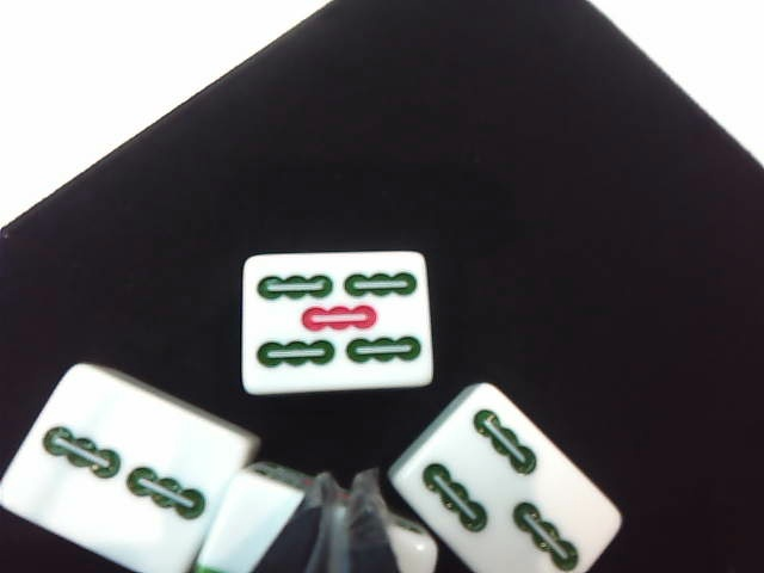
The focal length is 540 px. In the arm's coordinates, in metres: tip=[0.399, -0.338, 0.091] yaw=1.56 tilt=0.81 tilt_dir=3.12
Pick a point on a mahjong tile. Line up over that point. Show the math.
Mahjong tile: at (336, 321)
Going straight down, the gripper lands at: (351, 489)
Offset right in the picture ≈ -0.004 m
Offset up in the picture ≈ 0.038 m
Picture right, in the arm's axes = (cos(yaw), sin(yaw)) = (cos(1.56), sin(1.56)) = (0.011, 1.000)
Picture up, in the arm's axes = (-sin(yaw), cos(yaw)) = (-1.000, 0.011)
Move = offset right × picture right + offset up × picture up = -0.004 × (0.011, 1.000) + 0.038 × (-1.000, 0.011) = (-0.038, -0.004) m
New position = tip + move = (0.399, -0.338) + (-0.038, -0.004) = (0.361, -0.342) m
Length of the move = √((-0.038)² + (-0.004)²) = 0.038 m
Already lined up (within 0.02 m)? 0.038 ≥ 0.02, so no
